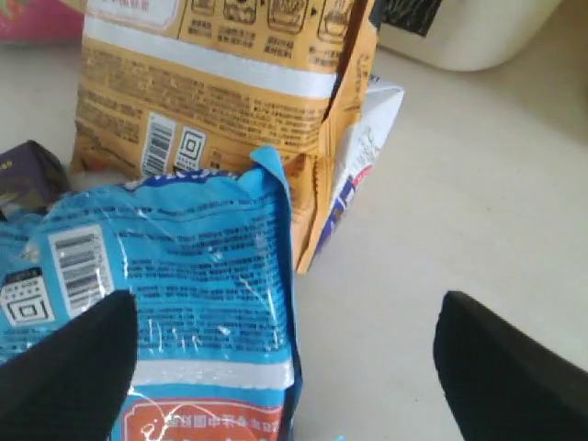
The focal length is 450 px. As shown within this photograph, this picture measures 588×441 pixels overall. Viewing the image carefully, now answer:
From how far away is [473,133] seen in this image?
0.269 meters

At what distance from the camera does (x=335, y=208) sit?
8.17 inches

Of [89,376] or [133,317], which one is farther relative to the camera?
[133,317]

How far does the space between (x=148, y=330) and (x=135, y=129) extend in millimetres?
93

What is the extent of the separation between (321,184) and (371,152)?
0.042 m

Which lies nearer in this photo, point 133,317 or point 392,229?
point 133,317

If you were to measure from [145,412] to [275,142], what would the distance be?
0.115 metres

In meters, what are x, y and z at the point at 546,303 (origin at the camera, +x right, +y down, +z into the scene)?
(0.129, 0.052, 0.232)

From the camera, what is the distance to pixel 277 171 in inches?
6.42

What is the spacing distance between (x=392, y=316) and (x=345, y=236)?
0.159 ft

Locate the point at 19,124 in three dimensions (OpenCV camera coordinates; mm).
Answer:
(-172, -48, 288)

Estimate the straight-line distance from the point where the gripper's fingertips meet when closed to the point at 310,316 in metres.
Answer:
0.120

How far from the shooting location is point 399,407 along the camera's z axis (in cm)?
21.9

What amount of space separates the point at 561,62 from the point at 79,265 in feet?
0.963

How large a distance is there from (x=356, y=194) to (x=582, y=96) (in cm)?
15.1

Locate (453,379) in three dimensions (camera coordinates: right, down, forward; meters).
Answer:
(0.038, 0.043, 0.109)

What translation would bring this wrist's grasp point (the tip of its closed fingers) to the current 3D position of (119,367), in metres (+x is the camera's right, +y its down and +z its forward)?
(-0.039, 0.006, -0.016)

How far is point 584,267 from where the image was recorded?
0.780 ft

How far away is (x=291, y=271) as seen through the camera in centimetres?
16.6

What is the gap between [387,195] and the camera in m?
0.258

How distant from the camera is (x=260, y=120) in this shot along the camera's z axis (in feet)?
0.578

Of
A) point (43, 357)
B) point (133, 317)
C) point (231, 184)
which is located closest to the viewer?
point (43, 357)

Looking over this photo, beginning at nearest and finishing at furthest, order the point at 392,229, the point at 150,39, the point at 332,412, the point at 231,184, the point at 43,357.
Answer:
the point at 43,357, the point at 231,184, the point at 150,39, the point at 332,412, the point at 392,229

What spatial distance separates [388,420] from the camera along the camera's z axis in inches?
8.54

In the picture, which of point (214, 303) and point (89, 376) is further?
point (214, 303)

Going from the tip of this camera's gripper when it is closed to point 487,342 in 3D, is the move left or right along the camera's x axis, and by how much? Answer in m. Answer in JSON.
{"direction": "right", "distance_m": 0.040}

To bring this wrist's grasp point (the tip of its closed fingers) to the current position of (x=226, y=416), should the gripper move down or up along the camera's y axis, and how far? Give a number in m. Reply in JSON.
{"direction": "down", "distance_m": 0.049}
